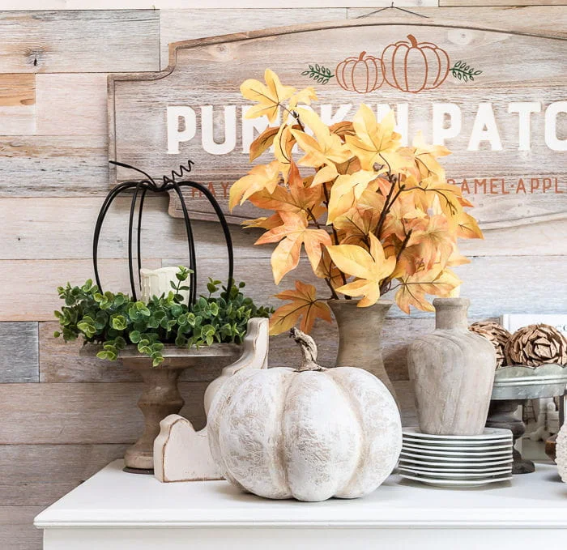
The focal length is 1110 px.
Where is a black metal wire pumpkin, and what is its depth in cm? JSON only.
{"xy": [134, 204], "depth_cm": 188.4}
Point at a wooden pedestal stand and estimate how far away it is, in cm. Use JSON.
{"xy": [164, 390], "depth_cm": 178.7}
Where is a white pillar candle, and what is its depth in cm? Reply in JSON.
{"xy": [159, 283], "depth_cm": 173.6}
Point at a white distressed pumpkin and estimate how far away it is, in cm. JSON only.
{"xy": [305, 430], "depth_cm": 146.5}
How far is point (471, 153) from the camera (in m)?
1.93
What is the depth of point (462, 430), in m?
1.61
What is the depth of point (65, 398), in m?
1.95
